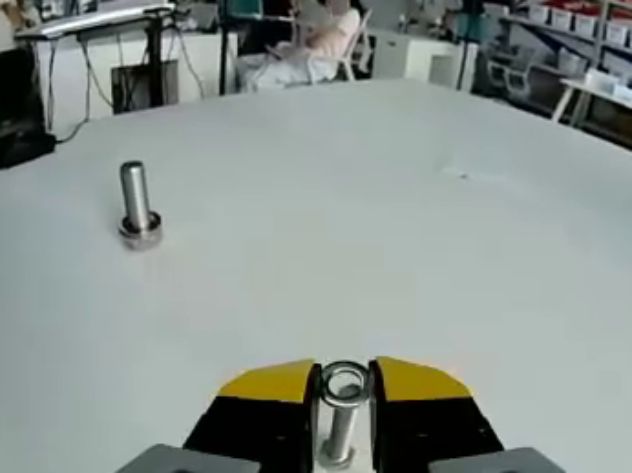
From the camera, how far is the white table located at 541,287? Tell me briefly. The white table located at 541,287 sits about 0.265 meters away.
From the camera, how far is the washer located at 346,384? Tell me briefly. The washer located at 346,384 sits about 0.121 meters away.
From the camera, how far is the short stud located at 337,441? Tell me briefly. The short stud located at 337,441 sits about 0.141 meters away.
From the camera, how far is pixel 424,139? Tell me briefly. Pixel 424,139 sits about 0.544 meters away.
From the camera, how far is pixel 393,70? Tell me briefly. Pixel 393,70 sits about 3.062 meters away.
